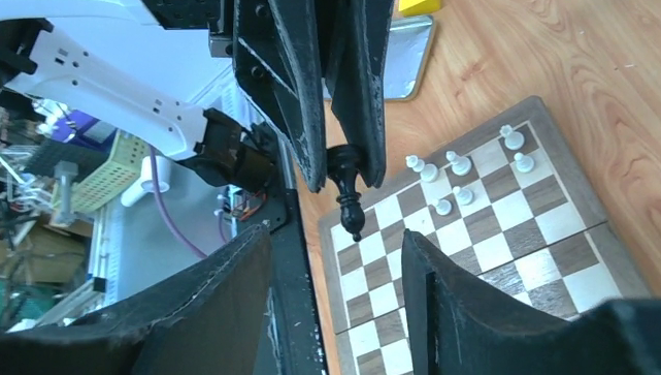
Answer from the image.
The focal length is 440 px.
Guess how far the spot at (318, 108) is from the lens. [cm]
16.6 centimetres

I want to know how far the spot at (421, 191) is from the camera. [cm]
46.7 centimetres

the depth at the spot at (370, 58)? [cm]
17.3 centimetres

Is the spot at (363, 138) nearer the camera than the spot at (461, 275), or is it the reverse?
the spot at (461, 275)

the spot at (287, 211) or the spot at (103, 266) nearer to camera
the spot at (287, 211)

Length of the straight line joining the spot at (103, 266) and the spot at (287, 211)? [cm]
53.1 centimetres

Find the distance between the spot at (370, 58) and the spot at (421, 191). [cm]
31.0 centimetres

